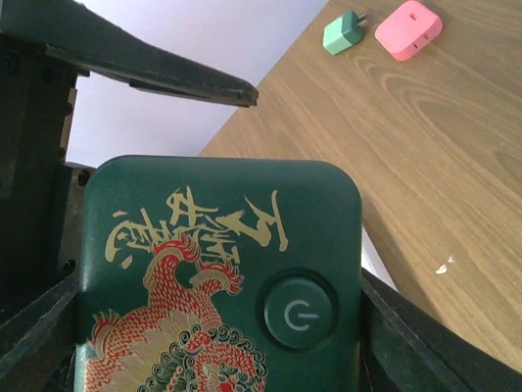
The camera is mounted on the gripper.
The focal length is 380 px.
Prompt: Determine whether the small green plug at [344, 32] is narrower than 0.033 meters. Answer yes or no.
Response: no

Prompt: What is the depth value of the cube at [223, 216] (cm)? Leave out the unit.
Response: 7.4

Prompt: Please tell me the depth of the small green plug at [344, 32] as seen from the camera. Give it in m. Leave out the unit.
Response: 0.486

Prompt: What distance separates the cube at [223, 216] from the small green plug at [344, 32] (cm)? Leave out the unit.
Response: 47.5

